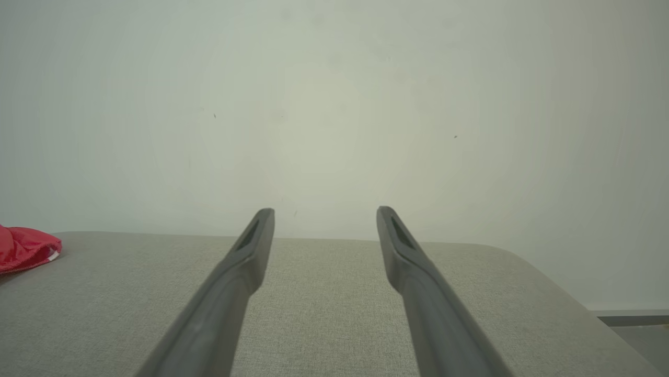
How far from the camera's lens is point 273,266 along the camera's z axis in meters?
0.415

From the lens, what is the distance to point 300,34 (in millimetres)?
560

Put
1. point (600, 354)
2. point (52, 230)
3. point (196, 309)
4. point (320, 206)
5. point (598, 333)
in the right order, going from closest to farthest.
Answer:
point (196, 309) < point (600, 354) < point (598, 333) < point (320, 206) < point (52, 230)

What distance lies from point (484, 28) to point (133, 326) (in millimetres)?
804

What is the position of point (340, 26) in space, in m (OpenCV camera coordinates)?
(0.010, -0.395, 0.552)

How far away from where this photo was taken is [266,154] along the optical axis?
2.097 ft

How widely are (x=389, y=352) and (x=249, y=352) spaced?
149 millimetres

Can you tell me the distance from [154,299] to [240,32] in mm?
567

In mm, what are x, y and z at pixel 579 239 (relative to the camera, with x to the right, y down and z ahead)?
(642, 81, 651)

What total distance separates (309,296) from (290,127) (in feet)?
1.381

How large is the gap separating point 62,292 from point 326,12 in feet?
2.248

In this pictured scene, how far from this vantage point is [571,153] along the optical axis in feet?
1.948

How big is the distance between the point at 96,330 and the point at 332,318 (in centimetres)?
27.4

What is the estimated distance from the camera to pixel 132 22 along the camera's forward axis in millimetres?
568

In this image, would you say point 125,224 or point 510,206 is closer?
point 510,206

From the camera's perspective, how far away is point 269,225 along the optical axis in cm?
10.7

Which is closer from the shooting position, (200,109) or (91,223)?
(200,109)

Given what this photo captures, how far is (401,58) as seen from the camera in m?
0.563

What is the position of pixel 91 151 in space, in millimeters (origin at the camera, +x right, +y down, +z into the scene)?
(-659, -154, 663)

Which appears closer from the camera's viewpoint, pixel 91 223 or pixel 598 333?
pixel 598 333

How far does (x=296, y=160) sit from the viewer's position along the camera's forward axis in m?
0.640

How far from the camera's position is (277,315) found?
313 millimetres

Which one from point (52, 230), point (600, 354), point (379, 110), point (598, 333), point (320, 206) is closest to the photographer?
point (600, 354)
